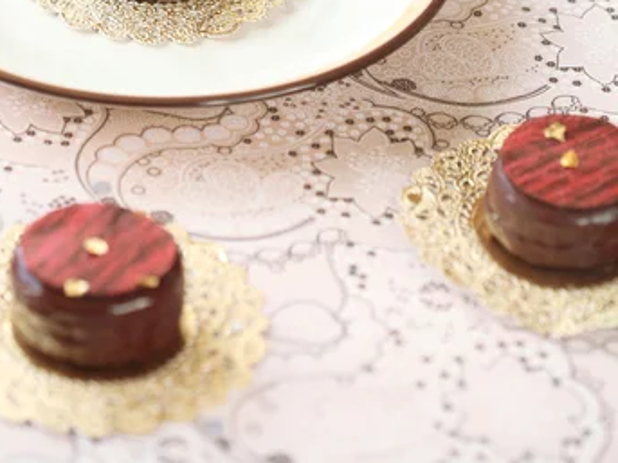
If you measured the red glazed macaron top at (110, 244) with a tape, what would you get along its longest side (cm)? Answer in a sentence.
I'd put the red glazed macaron top at (110, 244) at 5 cm.

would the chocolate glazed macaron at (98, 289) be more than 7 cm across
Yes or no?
no

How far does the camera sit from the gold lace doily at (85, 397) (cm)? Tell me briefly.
Looks like 75 cm.

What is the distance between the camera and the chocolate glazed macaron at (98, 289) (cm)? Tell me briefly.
Close to 74 cm.

